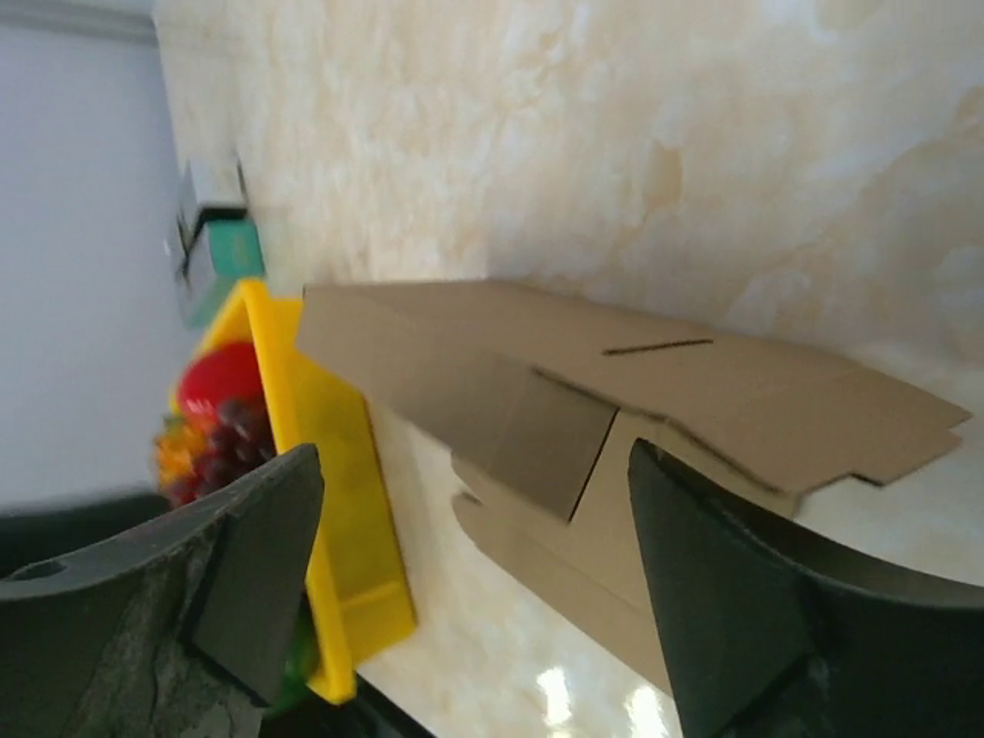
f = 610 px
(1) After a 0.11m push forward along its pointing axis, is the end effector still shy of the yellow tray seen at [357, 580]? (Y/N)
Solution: N.
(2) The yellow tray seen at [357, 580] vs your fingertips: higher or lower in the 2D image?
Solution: Lower.
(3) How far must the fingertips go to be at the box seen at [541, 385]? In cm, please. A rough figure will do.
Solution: Approximately 4cm.
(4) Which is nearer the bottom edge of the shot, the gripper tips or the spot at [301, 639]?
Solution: The spot at [301, 639].
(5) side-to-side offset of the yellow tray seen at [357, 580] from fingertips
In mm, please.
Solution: Left by 75mm.
